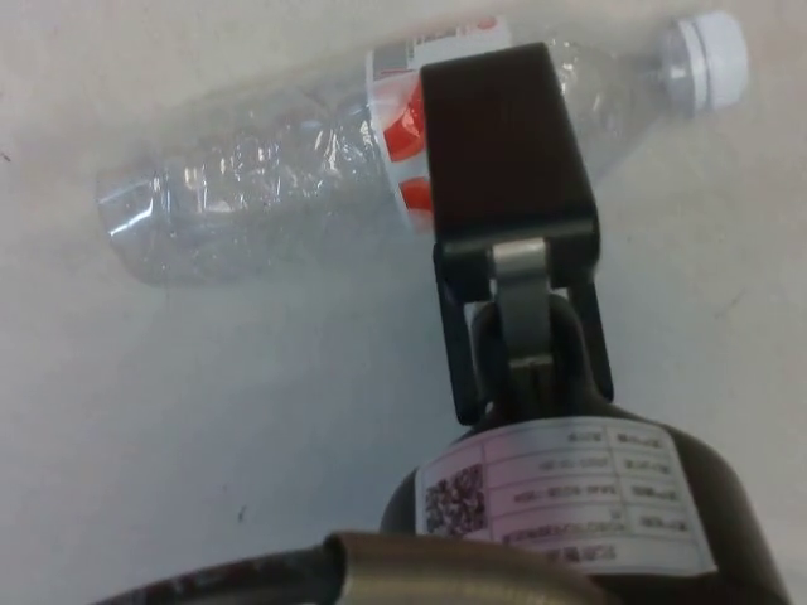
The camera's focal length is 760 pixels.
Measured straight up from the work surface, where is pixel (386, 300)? 0 mm
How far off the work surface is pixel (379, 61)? 36 mm
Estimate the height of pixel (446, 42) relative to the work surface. 35 mm
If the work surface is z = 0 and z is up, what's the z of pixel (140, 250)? 60 mm
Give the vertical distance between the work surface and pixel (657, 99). 38 mm
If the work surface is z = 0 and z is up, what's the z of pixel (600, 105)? 48 mm
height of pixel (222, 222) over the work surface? 59 mm
